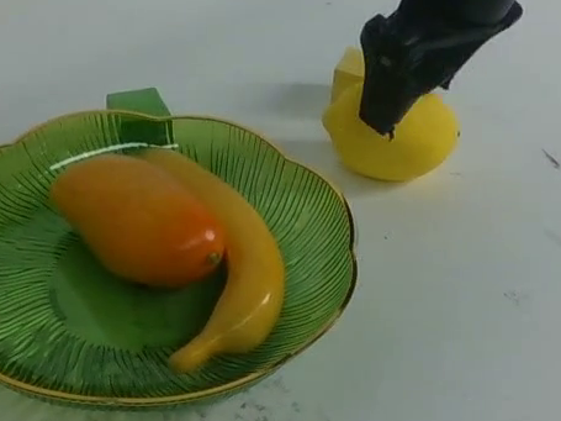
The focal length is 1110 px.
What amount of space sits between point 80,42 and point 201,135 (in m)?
0.214

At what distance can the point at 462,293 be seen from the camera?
69.9 centimetres

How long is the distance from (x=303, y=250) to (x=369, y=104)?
0.347ft

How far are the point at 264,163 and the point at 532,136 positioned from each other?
9.62 inches

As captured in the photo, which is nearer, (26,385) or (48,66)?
(26,385)

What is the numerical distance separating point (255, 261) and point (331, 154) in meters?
0.197

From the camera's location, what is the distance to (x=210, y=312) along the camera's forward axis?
632 mm

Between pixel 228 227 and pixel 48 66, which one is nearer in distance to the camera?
pixel 228 227

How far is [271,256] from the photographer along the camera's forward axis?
628 millimetres

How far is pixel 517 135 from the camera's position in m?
0.844

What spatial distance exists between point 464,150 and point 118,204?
0.300 metres

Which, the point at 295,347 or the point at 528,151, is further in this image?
the point at 528,151

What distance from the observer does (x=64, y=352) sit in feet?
1.983

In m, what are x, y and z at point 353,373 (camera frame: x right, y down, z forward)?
(0.042, 0.094, 0.635)

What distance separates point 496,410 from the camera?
0.623 meters

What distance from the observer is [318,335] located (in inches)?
23.78

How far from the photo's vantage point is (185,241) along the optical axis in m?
0.614

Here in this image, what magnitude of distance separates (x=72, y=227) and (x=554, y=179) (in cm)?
34.8

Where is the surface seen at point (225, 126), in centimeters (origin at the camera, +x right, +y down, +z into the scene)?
(-3.6, -5.4, 72.3)

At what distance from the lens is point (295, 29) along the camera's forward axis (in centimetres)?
93.3

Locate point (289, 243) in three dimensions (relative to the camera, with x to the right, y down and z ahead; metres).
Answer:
(0.005, 0.020, 0.669)
